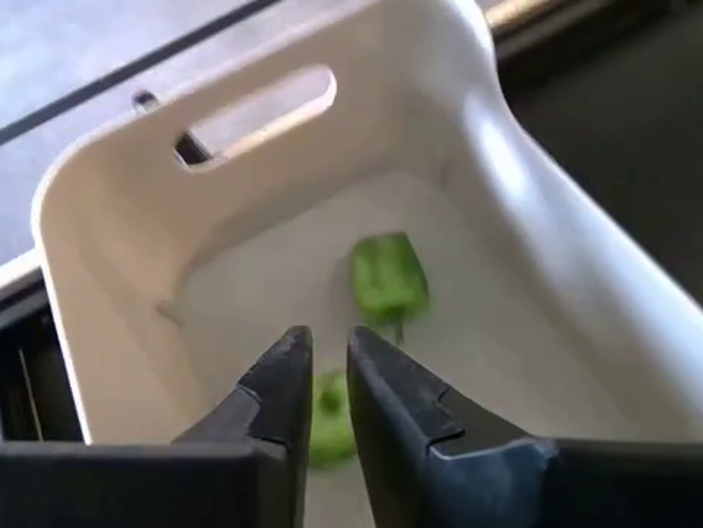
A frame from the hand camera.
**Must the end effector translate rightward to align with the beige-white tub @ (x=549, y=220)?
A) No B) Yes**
B) Yes

